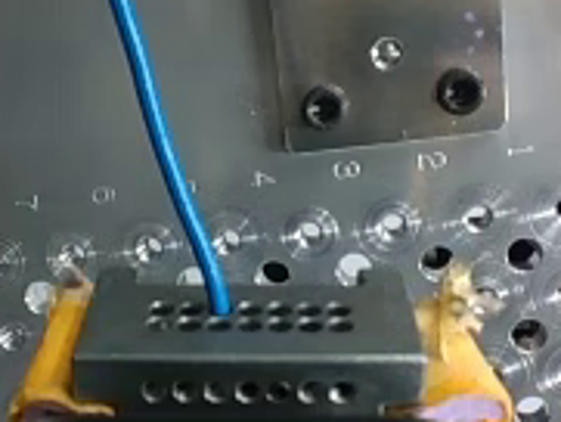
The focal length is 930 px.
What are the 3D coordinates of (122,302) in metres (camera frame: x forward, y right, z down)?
(0.127, -0.022, 0.013)

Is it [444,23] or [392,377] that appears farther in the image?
[444,23]

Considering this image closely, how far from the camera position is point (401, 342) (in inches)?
4.69

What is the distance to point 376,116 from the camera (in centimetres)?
21.9

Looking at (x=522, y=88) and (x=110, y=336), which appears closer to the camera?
(x=110, y=336)

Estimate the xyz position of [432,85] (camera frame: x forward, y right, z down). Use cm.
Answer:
(21.6, 3.5, -2.9)

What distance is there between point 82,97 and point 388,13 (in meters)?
0.076

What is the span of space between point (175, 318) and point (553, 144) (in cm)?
12.9

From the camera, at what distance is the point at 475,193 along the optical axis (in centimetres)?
22.5

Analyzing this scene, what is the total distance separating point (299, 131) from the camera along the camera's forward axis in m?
0.222

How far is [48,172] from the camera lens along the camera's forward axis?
0.765 feet

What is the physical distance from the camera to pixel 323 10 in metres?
0.216

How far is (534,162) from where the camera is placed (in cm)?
22.3

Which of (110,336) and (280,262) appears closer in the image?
(110,336)

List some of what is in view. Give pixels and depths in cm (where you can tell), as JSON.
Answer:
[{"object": "flat plate", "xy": [382, 10], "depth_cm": 21.4}, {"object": "cable", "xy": [150, 85]}]

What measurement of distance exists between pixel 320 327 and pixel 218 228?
111 mm

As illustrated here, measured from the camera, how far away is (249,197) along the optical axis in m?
0.230

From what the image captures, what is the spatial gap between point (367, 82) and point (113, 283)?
104 mm
